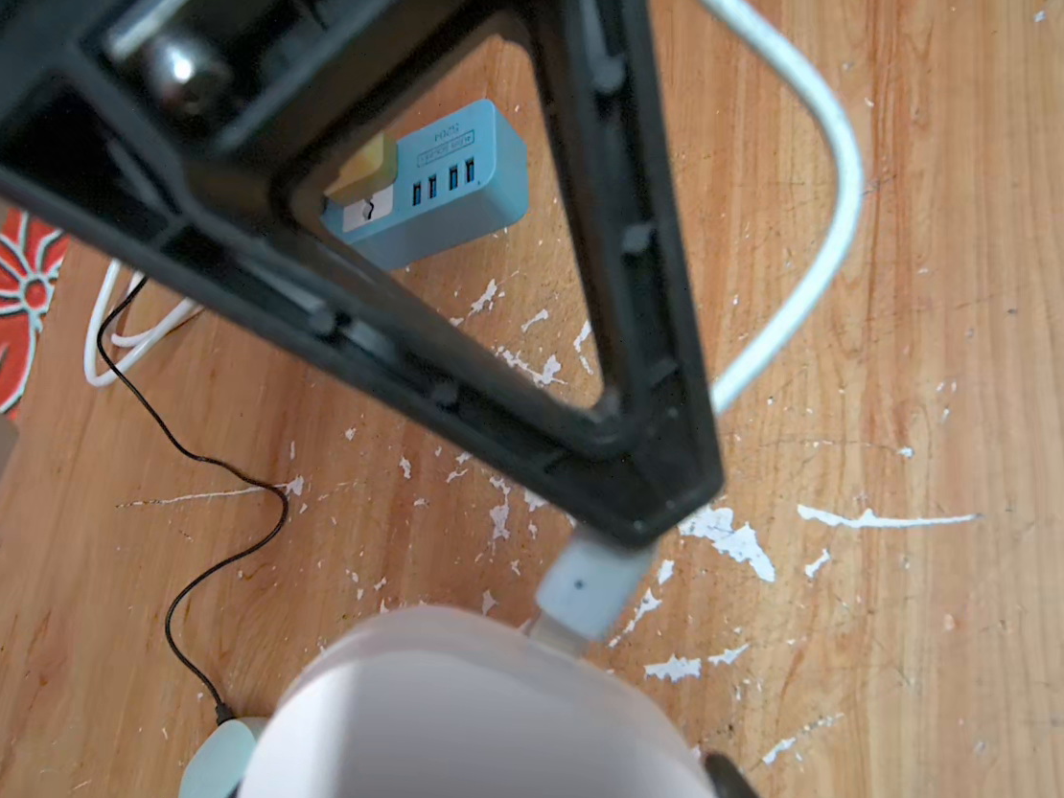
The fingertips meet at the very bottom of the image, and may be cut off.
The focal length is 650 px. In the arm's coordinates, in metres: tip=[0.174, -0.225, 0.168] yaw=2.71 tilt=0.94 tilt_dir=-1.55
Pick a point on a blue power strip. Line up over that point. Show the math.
Blue power strip: pixel (452, 197)
Spot straight below the gripper: (492, 789)
Error right in the image ≈ -0.092 m
Error up in the image ≈ 0.215 m
Image right, in the arm's axes = (cos(yaw), sin(yaw)) = (cos(2.71), sin(2.71)) = (-0.908, 0.418)
Image up, in the arm's axes = (-sin(yaw), cos(yaw)) = (-0.418, -0.908)
Move = error right × image right + error up × image up = -0.092 × (-0.908, 0.418) + 0.215 × (-0.418, -0.908) = (-0.006, -0.234) m
Target = tip + move = (0.174, -0.225) + (-0.006, -0.234) = (0.168, -0.459) m
Distance to move = √((-0.006)² + (-0.234)²) = 0.234 m
Lined up before moving (within 0.02 m)? 0.234 ≥ 0.02, so no
